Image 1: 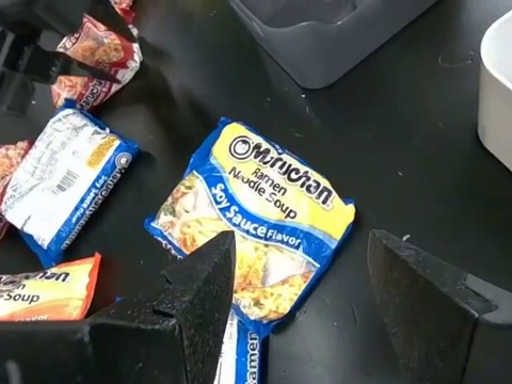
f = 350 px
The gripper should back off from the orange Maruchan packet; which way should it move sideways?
Right.
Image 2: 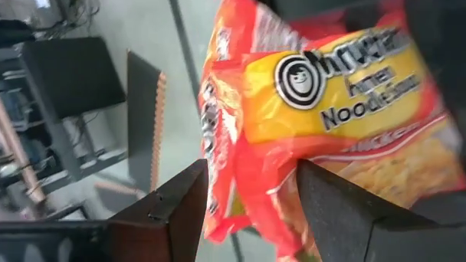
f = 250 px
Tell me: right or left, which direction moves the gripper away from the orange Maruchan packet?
Left.
